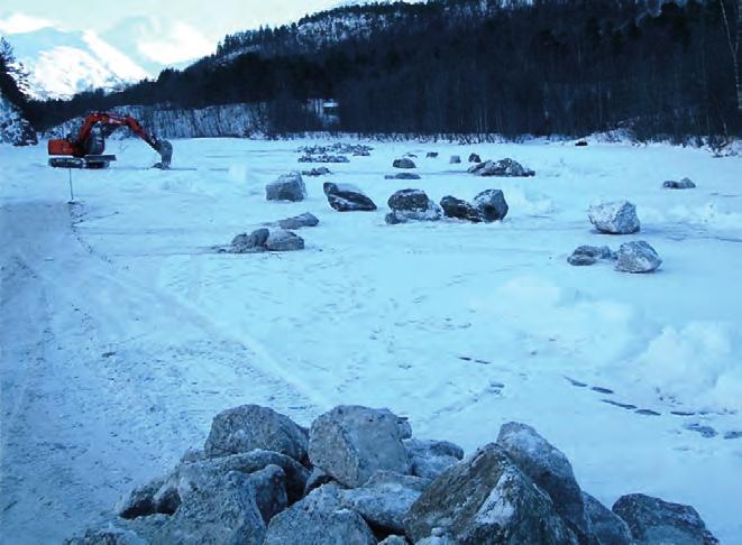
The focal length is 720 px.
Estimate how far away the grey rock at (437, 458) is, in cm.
404.3
